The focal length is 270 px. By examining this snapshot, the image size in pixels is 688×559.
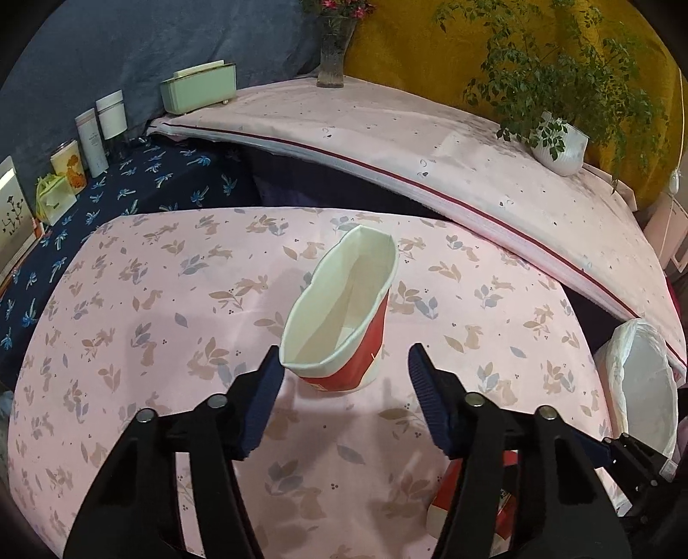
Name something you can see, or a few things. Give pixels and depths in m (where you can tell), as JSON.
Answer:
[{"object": "squashed red-and-white paper cup", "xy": [344, 318]}, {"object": "potted plant", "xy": [559, 146]}, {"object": "pink-covered ledge", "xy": [430, 142], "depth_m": 0.396}, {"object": "pink rabbit-print table", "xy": [142, 301], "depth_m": 0.197}]

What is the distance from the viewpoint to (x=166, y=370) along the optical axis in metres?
0.158

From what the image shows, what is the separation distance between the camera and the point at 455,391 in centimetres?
8.0

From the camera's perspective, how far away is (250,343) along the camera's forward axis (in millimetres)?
182

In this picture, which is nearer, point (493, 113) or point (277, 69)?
point (493, 113)

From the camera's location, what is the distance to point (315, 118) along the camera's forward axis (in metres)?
0.441

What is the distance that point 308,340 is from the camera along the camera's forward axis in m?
0.116

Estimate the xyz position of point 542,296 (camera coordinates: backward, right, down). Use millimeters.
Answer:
(-235, 221, 20)

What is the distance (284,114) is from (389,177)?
1.022ft

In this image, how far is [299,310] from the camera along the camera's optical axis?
0.112 metres

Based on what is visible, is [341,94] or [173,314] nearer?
[173,314]

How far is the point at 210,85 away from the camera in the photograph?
0.466 meters

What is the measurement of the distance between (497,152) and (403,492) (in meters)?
0.576

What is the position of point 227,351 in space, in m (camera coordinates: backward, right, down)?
(-0.175, -0.086, 0.053)

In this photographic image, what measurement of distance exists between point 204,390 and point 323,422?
0.279 ft

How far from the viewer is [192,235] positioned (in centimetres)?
25.8

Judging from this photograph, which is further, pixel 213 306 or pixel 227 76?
pixel 227 76

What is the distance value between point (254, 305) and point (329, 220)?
127mm
